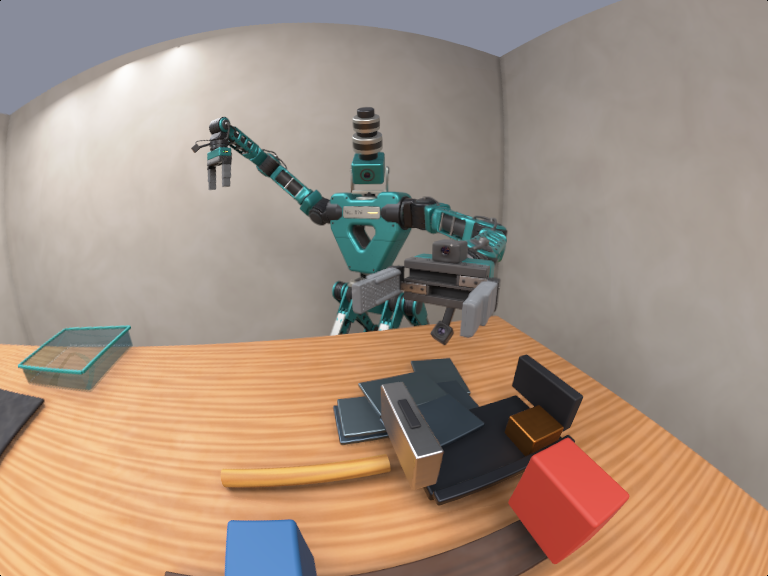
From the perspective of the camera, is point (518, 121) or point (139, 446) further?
point (518, 121)

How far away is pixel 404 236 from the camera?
1009 millimetres

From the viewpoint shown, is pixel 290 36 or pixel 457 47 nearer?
pixel 290 36

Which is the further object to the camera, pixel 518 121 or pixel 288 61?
pixel 518 121

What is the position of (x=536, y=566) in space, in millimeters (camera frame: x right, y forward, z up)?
(162, 172, -296)

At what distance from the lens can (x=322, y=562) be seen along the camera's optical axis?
7.83 inches

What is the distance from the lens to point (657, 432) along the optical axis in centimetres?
30.2

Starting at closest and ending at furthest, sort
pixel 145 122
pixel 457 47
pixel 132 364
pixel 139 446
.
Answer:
pixel 139 446, pixel 132 364, pixel 145 122, pixel 457 47

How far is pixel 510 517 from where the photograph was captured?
9.61 inches

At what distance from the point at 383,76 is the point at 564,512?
2.114m

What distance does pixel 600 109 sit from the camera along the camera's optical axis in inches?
40.86

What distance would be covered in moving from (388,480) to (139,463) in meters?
0.376

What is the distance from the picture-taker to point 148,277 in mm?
1505

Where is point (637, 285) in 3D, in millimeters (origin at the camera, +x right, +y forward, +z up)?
(1243, 1033, 12)

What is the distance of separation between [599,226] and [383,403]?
154.1cm

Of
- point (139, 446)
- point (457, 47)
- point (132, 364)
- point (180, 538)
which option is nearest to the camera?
point (180, 538)

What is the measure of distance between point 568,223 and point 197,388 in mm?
1869

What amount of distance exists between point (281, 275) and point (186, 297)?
699mm

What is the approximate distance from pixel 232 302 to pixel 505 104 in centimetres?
246.3

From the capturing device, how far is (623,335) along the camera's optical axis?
1.120 m

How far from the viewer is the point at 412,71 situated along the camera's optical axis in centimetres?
158.4

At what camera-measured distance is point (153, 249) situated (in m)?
1.470

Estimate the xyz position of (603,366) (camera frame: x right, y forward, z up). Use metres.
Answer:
(1.220, 1.241, -0.436)
